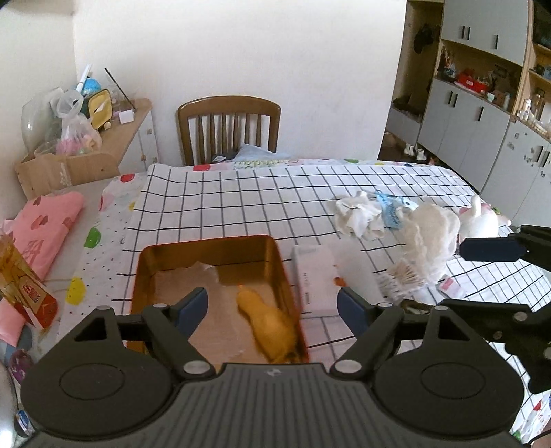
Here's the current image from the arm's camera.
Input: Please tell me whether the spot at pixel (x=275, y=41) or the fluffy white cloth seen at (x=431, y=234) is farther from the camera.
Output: spot at pixel (x=275, y=41)
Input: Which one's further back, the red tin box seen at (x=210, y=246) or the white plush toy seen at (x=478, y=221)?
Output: white plush toy
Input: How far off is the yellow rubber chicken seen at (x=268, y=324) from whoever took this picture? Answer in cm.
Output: 26.5
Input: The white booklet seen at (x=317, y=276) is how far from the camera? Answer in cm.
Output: 33.9
